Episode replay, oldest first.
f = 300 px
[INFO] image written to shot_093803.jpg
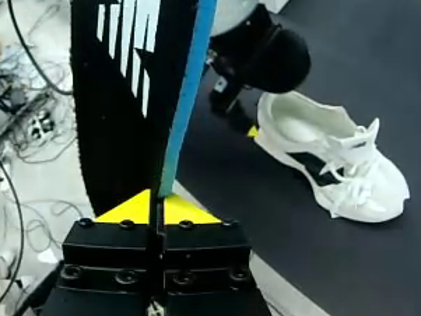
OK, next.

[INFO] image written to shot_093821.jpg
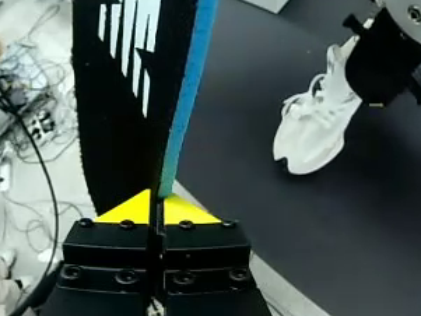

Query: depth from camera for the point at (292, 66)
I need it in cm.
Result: About 54.3 cm
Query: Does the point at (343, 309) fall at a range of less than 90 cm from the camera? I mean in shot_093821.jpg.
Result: Yes
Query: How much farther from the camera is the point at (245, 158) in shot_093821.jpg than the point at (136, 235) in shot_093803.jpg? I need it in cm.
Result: 41.7 cm
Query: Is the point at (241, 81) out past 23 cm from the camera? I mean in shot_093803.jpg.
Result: Yes
